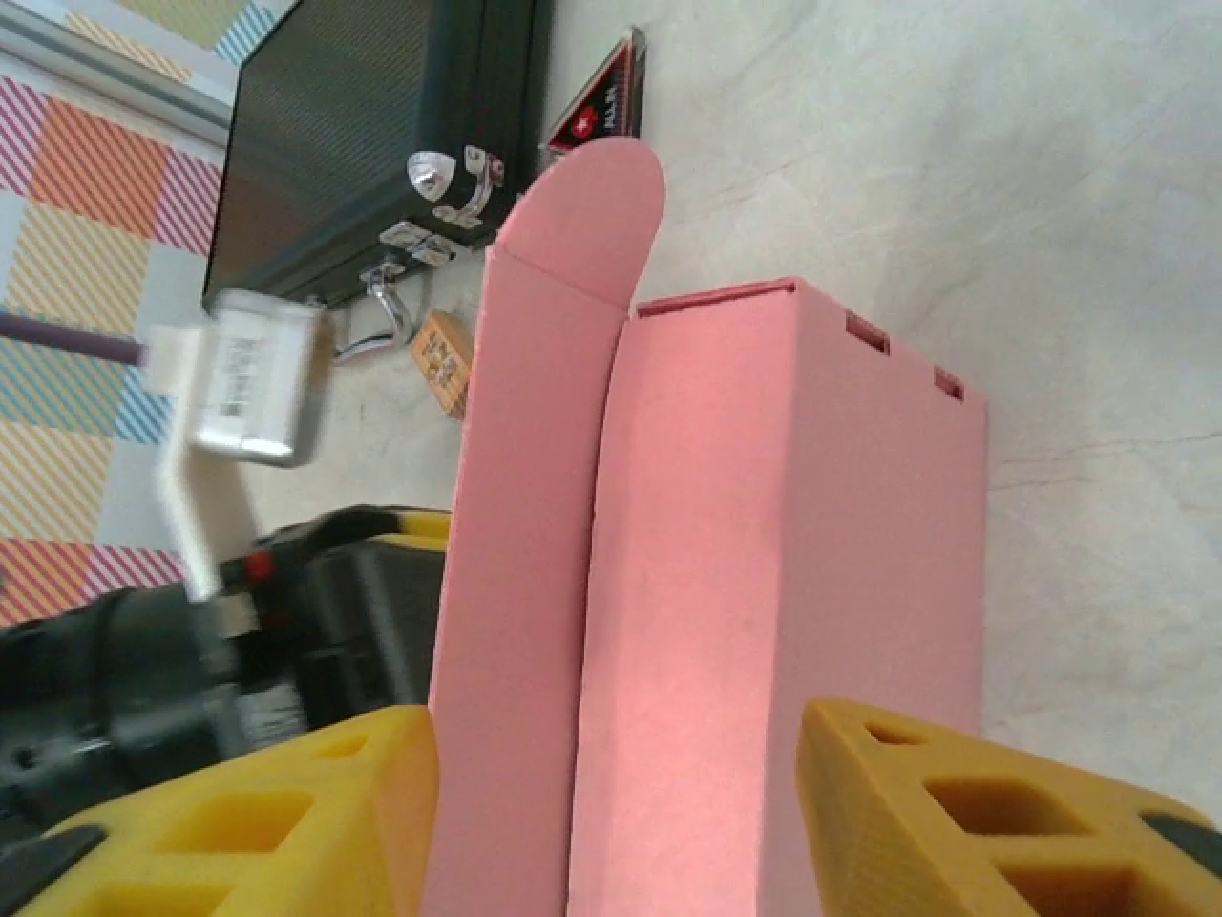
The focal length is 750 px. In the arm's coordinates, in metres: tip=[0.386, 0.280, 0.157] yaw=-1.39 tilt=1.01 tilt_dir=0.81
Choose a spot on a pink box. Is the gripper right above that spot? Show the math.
Pink box: at (718, 511)
Spot straight below the gripper: (986, 714)
Error right in the picture ~ -0.008 m
Error up in the picture ~ 0.037 m
Picture right, in the arm's axes = (cos(yaw), sin(yaw)) = (cos(-1.39), sin(-1.39)) = (0.180, -0.984)
Picture up, in the arm's axes = (-sin(yaw), cos(yaw)) = (0.984, 0.180)
Move = error right * picture right + error up * picture up = -0.008 * (0.180, -0.984) + 0.037 * (0.984, 0.180) = (0.035, 0.015) m
New position = tip + move = (0.386, 0.280) + (0.035, 0.015) = (0.421, 0.295) m
Length of the move = sqrt(0.035**2 + 0.015**2) = 0.038 m
Lined up (within 0.02 m)? 0.038 >= 0.02, so no
